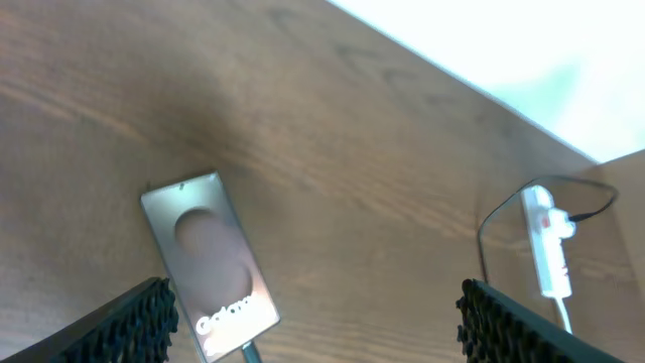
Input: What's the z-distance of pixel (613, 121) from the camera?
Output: 79.4cm
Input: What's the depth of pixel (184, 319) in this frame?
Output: 28.3cm
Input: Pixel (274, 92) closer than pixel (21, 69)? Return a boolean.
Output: false
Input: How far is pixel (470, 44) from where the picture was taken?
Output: 61.5cm
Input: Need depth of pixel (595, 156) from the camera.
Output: 93.7cm
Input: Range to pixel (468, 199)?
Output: 55.7cm
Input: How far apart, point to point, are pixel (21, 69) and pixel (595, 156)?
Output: 123.2cm
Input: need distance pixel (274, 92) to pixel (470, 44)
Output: 41.8cm
